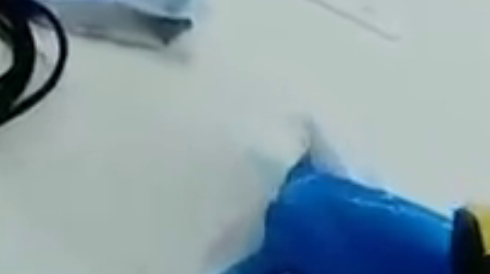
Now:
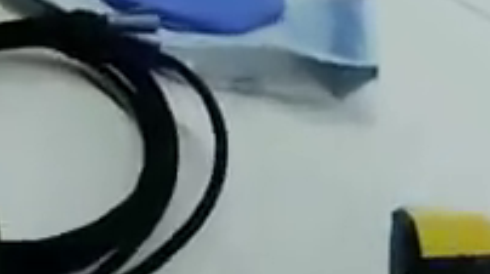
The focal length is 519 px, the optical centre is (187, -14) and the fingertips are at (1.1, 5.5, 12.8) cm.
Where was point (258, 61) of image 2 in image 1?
[107, 14]
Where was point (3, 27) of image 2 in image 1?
out of view
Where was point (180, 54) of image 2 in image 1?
[48, 5]
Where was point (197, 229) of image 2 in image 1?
[40, 102]
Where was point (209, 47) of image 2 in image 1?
[71, 2]
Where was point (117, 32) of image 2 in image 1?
out of view
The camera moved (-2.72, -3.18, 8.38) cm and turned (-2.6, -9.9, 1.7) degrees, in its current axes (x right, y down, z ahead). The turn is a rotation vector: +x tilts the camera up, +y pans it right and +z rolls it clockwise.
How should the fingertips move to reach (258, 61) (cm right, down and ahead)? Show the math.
Same point in image 1: (107, 14)
Lens distortion: small
With the camera's turn undone = (107, 14) rotated by (2.6, 9.9, -1.7) degrees = (198, -9)
Disparity in y = -9 − 61 = -70 px
Pixels from centre = -9 − (-14) = 5 px
Depth = (focal length × move down − pixels from centre × move ahead) ÷ disparity = (519 × (-3.18) − 5 × 8.38) ÷ (-70) = (-1650.42 − 41.9) ÷ (-70) = -1692.32 ÷ (-70) = 24.2 cm
Right of the camera = (x − centre x) × depth ÷ focal length = (258 − 187) × 24.2 ÷ 519 = 3.3 cm
Down from the camera = (y − centre y) × depth ÷ focal length = (61 − (-14)) × 24.2 ÷ 519 = 3.5 cm
Offset = (right, down, depth) − fingertips = (3.3, 3.5, 24.2) − (1.1, 5.5, 12.8) = (2.2, -2.0, 11.4) cm
Would closing now pinch that exact spot? no
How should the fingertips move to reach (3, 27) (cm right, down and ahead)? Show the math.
Same point in image 1: out of view, so can't triangulate
Depth by eye ≈ 21.9 cm
Right of the camera ≈ -8.2 cm
Down from the camera ≈ 1.8 cm
Offset = (right, down, depth) − fingertips = (-8.2, 1.8, 21.9) − (1.1, 5.5, 12.8) = (-9.3, -3.7, 9.1) cm
Would closing now pinch that exact spot? no
